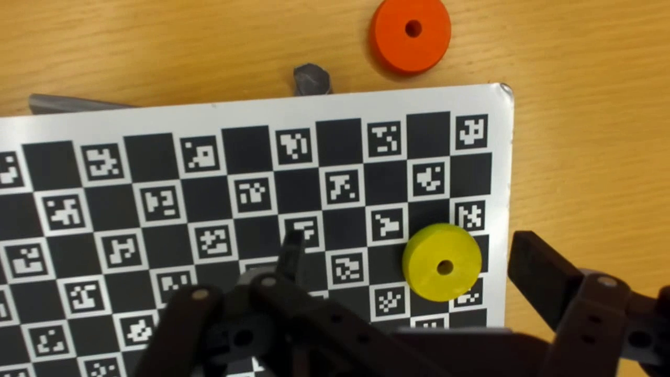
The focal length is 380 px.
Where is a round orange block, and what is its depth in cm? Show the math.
Position in the image: (410, 28)
Opposite edges: (369, 37), (450, 37)
Span in the image = 450 - 369 = 81 px
True span ~ 3.7 cm
Distance = focal length * true span / span in the image = 380 * 3.7 / 81 = 17.4 cm
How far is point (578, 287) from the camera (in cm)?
11.7
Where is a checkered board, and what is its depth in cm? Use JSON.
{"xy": [157, 195], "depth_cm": 16.6}
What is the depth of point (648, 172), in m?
0.206
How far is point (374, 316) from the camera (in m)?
0.190
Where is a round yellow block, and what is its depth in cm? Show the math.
Position in the image: (443, 254)
Opposite edges: (406, 279), (476, 244)
Span in the image = sqrt((476 - 406)**2 + (279 - 244)**2) = 78 px
True span ~ 3.6 cm
Distance = focal length * true span / span in the image = 380 * 3.6 / 78 = 17.5 cm
